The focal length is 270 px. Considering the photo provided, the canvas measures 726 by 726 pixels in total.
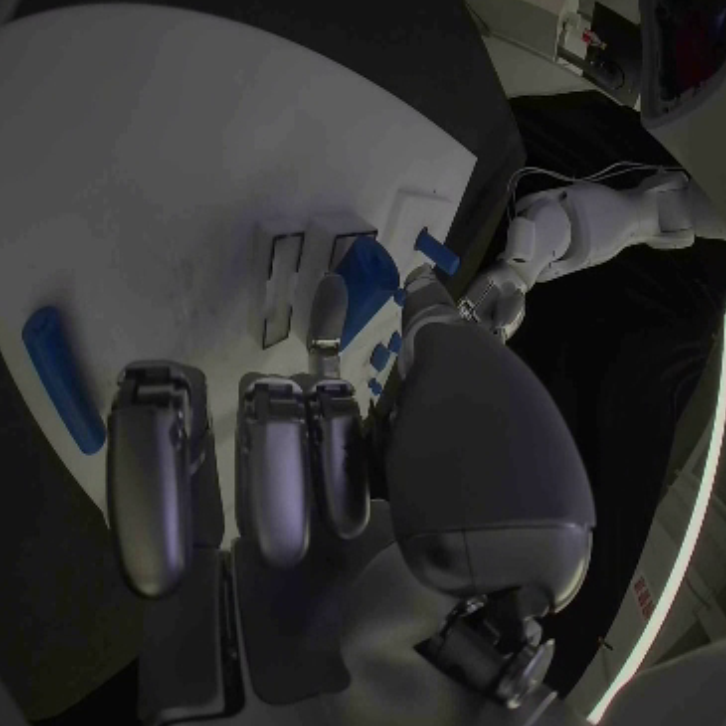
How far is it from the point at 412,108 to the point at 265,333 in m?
0.155

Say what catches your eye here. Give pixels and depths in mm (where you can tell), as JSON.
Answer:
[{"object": "board", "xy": [156, 170], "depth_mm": 67}, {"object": "block", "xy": [60, 378]}]

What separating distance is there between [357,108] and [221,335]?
0.399 ft

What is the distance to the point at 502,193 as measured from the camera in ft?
1.561

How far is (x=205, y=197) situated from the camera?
88mm

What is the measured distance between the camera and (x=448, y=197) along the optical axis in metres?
0.268

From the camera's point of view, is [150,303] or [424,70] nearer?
[150,303]

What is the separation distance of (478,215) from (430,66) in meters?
0.314

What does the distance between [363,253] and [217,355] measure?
0.091 metres

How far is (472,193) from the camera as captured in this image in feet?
1.088

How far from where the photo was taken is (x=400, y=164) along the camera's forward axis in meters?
0.174

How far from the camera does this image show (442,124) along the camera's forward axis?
7.34 inches

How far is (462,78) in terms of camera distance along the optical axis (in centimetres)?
17.1

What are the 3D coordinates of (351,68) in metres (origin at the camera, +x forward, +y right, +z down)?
(0.102, -0.006, -0.117)

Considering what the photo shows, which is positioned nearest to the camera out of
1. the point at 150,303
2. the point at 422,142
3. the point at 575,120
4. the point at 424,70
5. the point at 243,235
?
the point at 150,303

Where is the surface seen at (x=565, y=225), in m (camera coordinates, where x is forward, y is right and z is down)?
(0.307, 0.298, -0.158)

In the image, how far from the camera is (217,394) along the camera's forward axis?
152 mm

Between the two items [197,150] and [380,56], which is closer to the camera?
[197,150]
